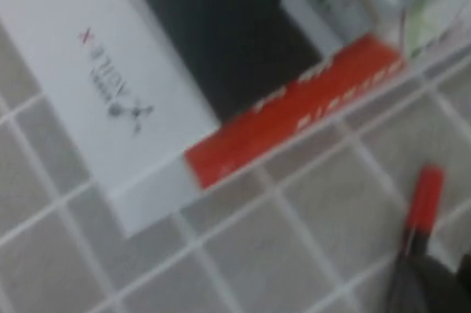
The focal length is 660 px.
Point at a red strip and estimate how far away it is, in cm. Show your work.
Location: (289, 118)
Opposite edges: (193, 173), (392, 47)
Apparent size = √((392 - 193)² + (173 - 47)²) = 236 px
Real size ≈ 9.8 cm
Depth = focal length · real size / apparent size = 660 · 9.8 / 236 = 27.4 cm
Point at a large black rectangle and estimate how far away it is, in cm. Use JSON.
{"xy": [218, 20], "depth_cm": 28.2}
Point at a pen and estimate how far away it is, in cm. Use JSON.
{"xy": [425, 198], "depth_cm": 26.8}
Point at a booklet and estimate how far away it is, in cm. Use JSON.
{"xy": [71, 26], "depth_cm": 29.1}
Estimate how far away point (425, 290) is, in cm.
9.6
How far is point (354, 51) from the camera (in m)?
0.27
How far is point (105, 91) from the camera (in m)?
0.28
